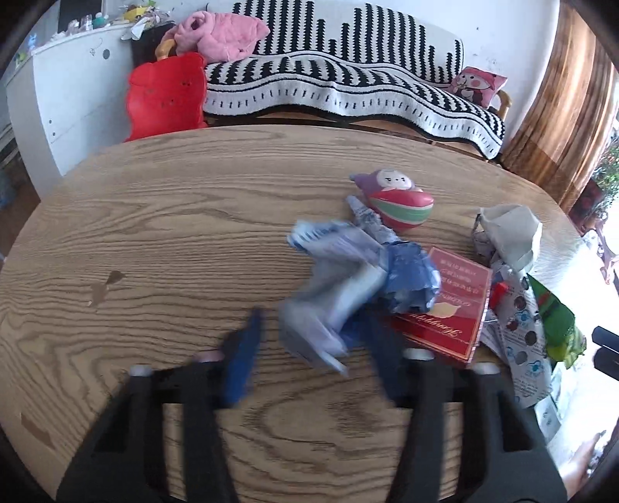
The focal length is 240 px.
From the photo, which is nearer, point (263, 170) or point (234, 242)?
point (234, 242)

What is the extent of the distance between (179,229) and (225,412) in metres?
0.151

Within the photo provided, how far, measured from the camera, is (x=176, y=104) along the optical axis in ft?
2.115

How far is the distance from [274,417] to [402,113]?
39.11 inches

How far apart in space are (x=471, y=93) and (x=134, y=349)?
1.455m

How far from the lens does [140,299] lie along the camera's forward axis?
0.140m

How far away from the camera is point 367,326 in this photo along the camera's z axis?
10.0 centimetres

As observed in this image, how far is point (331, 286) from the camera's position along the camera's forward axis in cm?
10.7

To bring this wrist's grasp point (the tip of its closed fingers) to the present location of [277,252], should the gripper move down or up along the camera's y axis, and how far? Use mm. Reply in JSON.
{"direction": "up", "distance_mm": 34}

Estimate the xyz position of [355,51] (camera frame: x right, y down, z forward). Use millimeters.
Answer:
(248, -1089, 941)

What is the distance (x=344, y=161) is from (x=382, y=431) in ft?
0.910

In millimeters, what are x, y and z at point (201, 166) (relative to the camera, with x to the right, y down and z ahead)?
(-128, -99, 247)

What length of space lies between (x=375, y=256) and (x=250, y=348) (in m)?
0.072

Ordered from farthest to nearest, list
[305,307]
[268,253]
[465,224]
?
1. [465,224]
2. [268,253]
3. [305,307]

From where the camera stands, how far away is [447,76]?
0.993 metres

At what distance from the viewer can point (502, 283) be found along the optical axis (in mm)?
136

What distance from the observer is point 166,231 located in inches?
7.15

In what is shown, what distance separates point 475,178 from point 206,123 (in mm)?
865

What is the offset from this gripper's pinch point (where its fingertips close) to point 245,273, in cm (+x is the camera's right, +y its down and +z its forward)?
(-4.6, -1.9, 3.4)

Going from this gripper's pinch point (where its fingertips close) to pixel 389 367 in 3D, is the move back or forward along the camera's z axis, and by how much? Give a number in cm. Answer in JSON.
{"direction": "back", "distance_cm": 5.6}

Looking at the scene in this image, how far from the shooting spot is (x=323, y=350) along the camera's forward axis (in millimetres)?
89

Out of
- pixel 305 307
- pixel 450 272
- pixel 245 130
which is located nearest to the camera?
pixel 305 307

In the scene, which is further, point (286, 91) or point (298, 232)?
point (286, 91)

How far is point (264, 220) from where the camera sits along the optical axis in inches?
7.85

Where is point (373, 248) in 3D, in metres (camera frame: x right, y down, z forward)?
(0.032, -0.001, 0.118)

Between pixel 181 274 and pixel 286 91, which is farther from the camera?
pixel 286 91

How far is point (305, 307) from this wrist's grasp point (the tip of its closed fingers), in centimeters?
3.3
